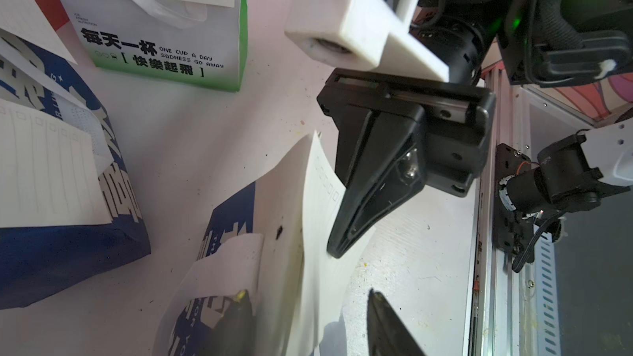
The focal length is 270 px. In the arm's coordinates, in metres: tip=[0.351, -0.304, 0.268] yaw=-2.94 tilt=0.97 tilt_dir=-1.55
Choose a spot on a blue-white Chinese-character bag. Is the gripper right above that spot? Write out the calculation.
Blue-white Chinese-character bag: pixel (30, 260)
Spot straight below the gripper: (256, 304)
Gap right in the picture ~ -0.158 m
Gap up in the picture ~ 0.025 m
Picture right, in the arm's axes = (cos(yaw), sin(yaw)) = (cos(-2.94), sin(-2.94)) = (-0.980, -0.200)
Picture up, in the arm's axes = (-sin(yaw), cos(yaw)) = (0.200, -0.980)
Move = gap right * picture right + gap up * picture up = -0.158 * (-0.980, -0.200) + 0.025 * (0.200, -0.980) = (0.160, 0.007) m
Goal = tip + move = (0.351, -0.304) + (0.160, 0.007) = (0.511, -0.297) m
Length of the move = sqrt(0.160**2 + 0.007**2) = 0.160 m
Lined up (within 0.02 m)? 0.160 >= 0.02, so no
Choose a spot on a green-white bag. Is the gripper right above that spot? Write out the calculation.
Green-white bag: pixel (173, 46)
Spot straight below the gripper: (256, 304)
Gap right in the picture ~ -0.136 m
Gap up in the picture ~ 0.282 m
Picture right, in the arm's axes = (cos(yaw), sin(yaw)) = (cos(-2.94), sin(-2.94)) = (-0.980, -0.200)
Picture up, in the arm's axes = (-sin(yaw), cos(yaw)) = (0.200, -0.980)
Move = gap right * picture right + gap up * picture up = -0.136 * (-0.980, -0.200) + 0.282 * (0.200, -0.980) = (0.190, -0.249) m
Goal = tip + move = (0.351, -0.304) + (0.190, -0.249) = (0.541, -0.553) m
Length of the move = sqrt(0.190**2 + (-0.249)**2) = 0.313 m
Lined up (within 0.02 m)? 0.313 >= 0.02, so no
